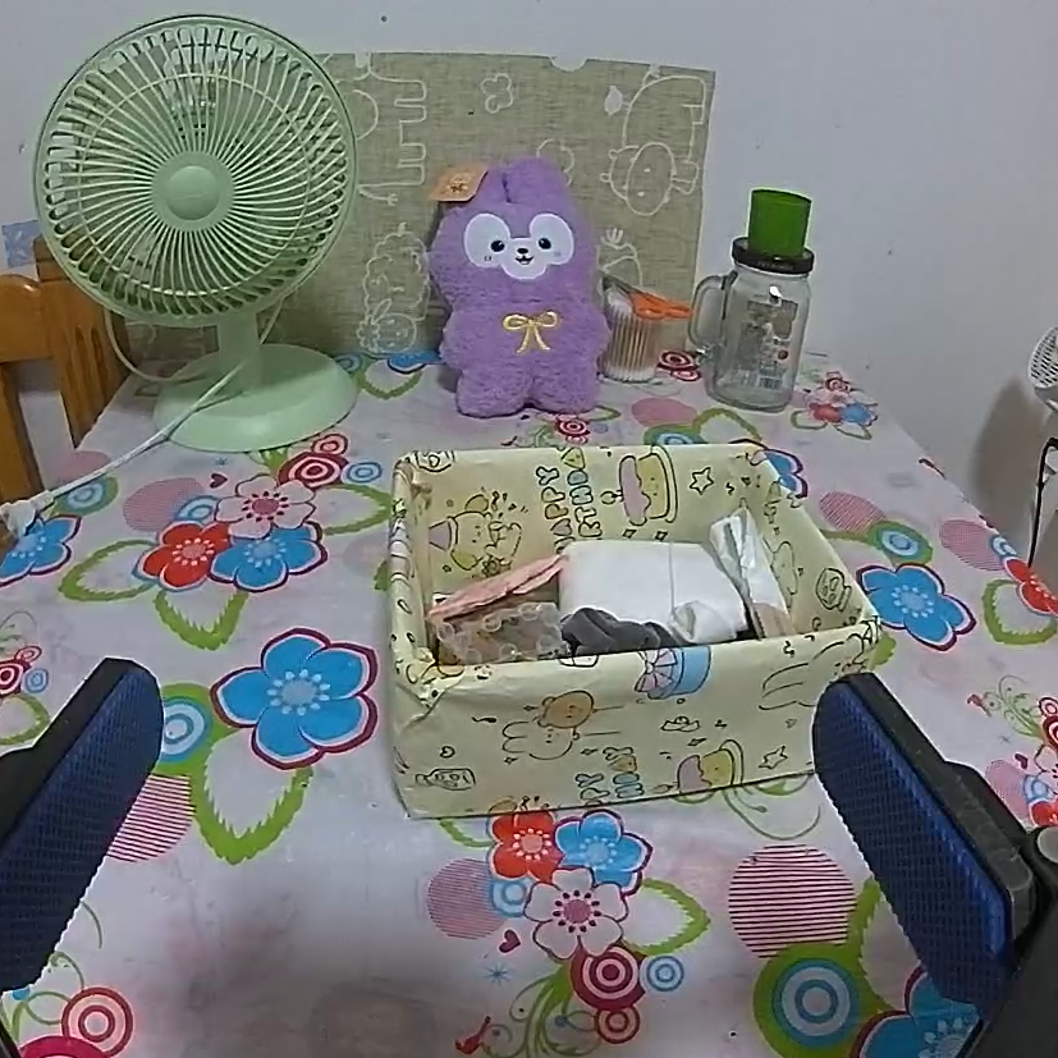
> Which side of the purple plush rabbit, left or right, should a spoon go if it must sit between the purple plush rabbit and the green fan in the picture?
left
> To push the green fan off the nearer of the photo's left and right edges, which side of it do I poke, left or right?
right
